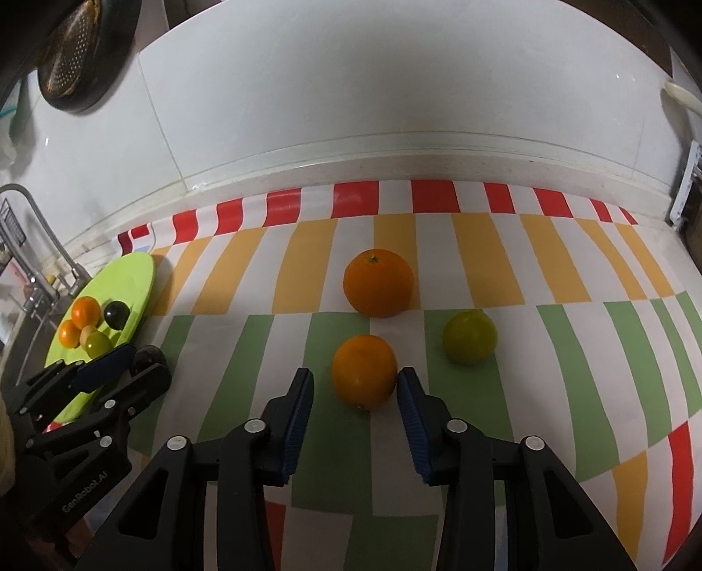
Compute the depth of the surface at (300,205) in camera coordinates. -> Close to 10.0 inches.
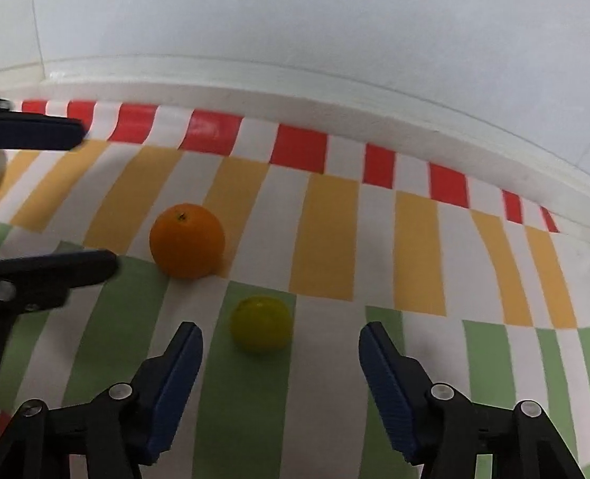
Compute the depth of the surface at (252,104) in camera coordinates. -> Close to 9.9 inches.
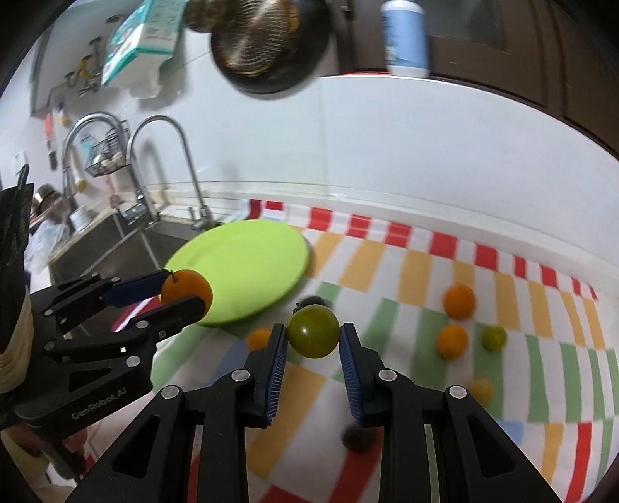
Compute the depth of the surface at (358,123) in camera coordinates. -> Close to 11.9 inches.
